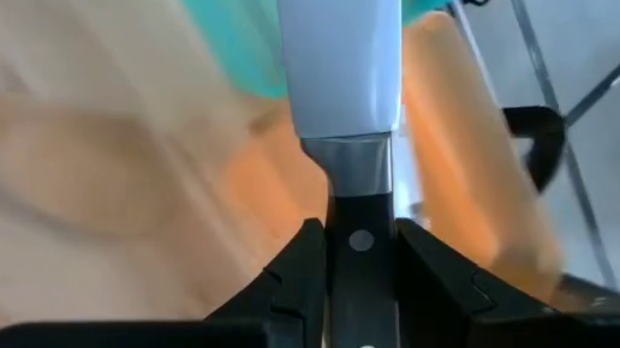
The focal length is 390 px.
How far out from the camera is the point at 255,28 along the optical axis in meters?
0.27

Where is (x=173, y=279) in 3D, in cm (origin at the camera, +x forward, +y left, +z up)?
(25.5, 8.8, -6.8)

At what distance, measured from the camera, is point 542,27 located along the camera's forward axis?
1630 mm

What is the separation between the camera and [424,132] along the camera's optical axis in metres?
0.34

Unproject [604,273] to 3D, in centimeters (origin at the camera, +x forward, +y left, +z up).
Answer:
(201.9, -159.1, -53.5)

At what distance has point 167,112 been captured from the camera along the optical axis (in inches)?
9.68

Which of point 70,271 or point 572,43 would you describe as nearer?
point 70,271

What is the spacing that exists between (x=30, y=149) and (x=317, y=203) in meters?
0.18

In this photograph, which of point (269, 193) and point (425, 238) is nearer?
point (425, 238)

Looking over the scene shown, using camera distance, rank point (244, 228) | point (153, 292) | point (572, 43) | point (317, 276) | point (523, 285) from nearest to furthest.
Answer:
point (317, 276)
point (153, 292)
point (244, 228)
point (523, 285)
point (572, 43)

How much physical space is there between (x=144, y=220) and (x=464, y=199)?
0.906ft

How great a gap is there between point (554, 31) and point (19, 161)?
2.02 meters

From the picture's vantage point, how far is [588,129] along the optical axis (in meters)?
1.85

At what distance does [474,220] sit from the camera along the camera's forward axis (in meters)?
0.37

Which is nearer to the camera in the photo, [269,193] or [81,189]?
[81,189]

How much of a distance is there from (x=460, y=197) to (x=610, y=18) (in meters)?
2.19

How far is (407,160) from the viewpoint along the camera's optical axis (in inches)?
12.34

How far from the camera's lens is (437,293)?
6.9 cm

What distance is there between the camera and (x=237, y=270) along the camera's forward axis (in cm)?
27.4

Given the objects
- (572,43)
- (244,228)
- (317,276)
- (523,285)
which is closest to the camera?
(317,276)

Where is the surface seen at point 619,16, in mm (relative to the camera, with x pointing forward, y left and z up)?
(1894, -1584, 810)

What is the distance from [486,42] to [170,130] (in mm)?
1537

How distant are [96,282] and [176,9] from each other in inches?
6.82
